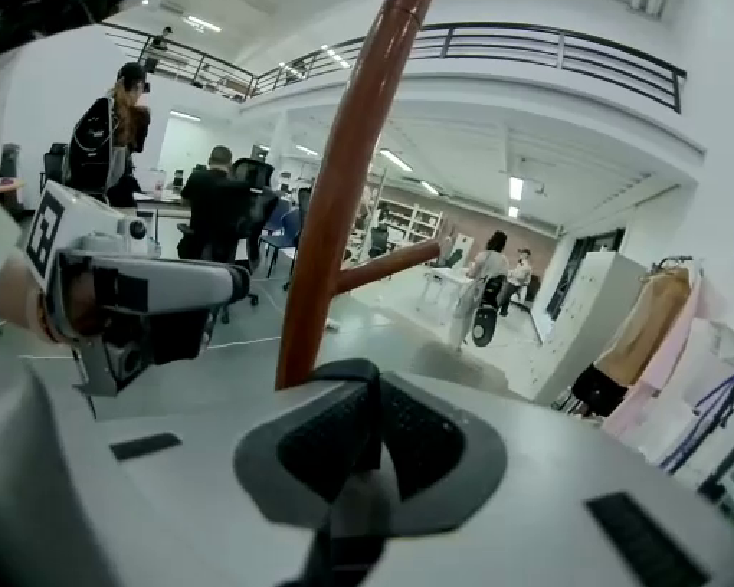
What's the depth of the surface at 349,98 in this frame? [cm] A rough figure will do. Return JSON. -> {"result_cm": 10}
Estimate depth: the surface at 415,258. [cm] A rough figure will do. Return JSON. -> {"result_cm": 15}
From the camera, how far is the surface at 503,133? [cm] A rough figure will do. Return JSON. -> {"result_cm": 194}
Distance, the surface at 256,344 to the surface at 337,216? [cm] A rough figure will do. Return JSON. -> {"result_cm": 159}
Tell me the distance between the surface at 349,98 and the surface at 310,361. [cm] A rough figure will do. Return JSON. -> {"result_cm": 18}
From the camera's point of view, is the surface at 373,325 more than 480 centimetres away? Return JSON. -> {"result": false}
